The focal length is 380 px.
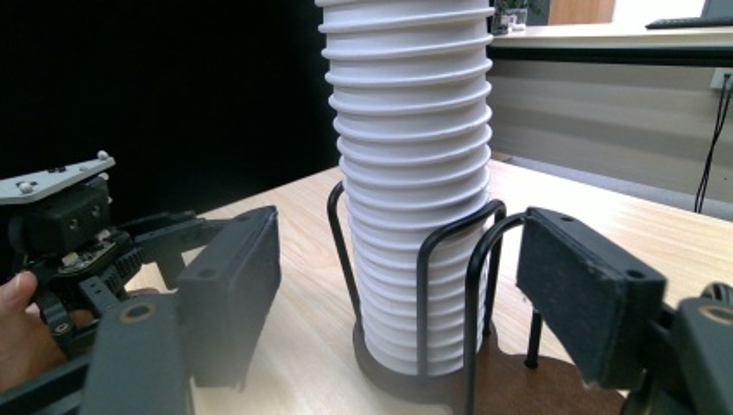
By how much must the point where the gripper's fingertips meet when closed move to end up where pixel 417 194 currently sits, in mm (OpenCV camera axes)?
(17, -13, 79)

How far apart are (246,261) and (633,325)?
0.246 ft

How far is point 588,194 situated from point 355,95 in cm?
41.1

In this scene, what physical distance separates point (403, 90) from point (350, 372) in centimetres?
20.3

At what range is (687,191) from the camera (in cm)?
122.1

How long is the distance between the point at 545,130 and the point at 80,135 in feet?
5.207

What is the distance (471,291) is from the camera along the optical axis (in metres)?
0.175

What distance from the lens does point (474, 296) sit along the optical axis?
17.6cm

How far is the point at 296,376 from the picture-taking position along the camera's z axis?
27.4 cm

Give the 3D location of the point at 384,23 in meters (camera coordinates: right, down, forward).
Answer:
(0.008, -0.077, 0.156)

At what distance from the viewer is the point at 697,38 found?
107.6 centimetres

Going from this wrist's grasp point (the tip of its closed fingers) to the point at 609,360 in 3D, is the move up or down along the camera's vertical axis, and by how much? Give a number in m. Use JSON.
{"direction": "down", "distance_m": 0.023}

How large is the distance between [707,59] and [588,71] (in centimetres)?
57.1

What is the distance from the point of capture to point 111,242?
0.835ft

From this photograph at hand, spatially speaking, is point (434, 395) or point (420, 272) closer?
point (420, 272)

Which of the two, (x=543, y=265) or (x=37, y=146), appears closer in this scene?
(x=543, y=265)

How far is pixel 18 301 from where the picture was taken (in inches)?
8.36

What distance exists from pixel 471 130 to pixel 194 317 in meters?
0.152

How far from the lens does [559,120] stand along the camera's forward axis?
1.477m

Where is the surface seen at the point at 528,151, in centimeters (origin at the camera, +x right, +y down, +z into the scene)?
(70.4, -24.1, 162.6)

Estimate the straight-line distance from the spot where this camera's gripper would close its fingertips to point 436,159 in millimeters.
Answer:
80

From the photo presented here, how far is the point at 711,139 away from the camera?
112.5 centimetres

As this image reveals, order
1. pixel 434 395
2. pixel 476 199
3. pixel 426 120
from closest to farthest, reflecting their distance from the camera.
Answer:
pixel 426 120
pixel 476 199
pixel 434 395

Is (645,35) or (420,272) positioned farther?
(645,35)

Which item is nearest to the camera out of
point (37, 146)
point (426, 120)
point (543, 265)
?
point (543, 265)

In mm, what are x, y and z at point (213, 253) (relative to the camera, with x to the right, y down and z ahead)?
(-31, 10, 77)

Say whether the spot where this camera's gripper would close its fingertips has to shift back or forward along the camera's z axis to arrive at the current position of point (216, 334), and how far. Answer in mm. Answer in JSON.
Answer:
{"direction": "back", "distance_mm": 43}
